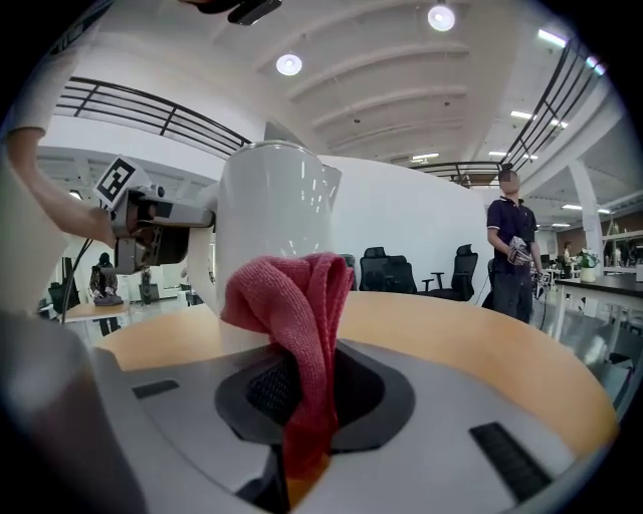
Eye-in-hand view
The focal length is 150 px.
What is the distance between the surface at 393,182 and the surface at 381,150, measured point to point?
513.7 centimeters
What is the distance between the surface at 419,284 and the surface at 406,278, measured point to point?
31.3 centimeters
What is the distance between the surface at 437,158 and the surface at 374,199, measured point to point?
637.8 centimeters
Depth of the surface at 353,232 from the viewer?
The depth is 296.7 centimeters.
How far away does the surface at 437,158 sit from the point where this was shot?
Around 523.5 centimeters.
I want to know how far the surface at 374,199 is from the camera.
The surface at 374,199 sits about 277.7 centimeters away.
